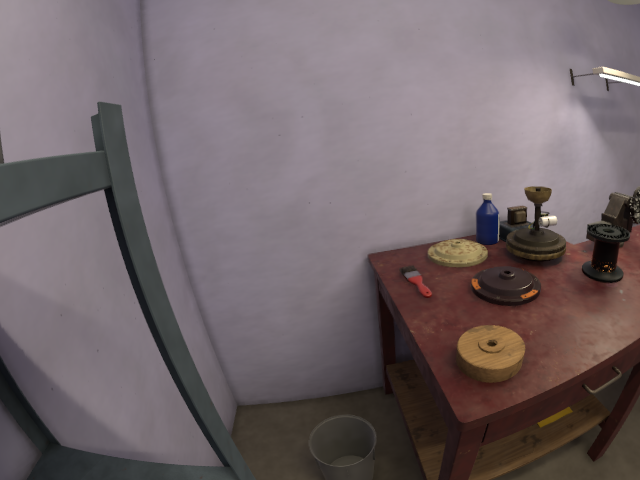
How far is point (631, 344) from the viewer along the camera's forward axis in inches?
17.53

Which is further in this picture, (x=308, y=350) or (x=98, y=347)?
(x=308, y=350)

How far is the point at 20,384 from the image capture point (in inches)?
13.57

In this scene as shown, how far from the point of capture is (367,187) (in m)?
1.210

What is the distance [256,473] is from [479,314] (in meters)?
1.120

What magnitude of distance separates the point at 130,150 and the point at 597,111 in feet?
7.202

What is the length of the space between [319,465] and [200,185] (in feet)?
3.759

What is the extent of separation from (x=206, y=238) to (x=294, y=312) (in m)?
0.493

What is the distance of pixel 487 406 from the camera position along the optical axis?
45.9cm

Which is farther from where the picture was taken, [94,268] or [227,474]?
[94,268]

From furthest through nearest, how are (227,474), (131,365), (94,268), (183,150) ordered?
(183,150) → (131,365) → (94,268) → (227,474)

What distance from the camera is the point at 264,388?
1.478 m

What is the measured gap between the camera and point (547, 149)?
119.2cm

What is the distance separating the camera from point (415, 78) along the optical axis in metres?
1.089

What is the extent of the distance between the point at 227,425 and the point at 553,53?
2.422 m

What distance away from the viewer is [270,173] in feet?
3.849

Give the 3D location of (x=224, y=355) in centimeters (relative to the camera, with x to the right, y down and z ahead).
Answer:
(-46.1, 55.7, 140.5)

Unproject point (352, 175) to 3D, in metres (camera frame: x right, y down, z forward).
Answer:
(0.125, -0.248, 1.193)

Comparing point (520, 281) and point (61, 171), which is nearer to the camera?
point (61, 171)

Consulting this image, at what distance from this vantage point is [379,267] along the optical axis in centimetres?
113.9

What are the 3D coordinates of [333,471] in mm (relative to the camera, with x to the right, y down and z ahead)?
(46, 790, 875)

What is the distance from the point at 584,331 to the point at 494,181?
84.2cm

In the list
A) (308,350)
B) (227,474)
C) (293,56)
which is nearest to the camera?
(227,474)
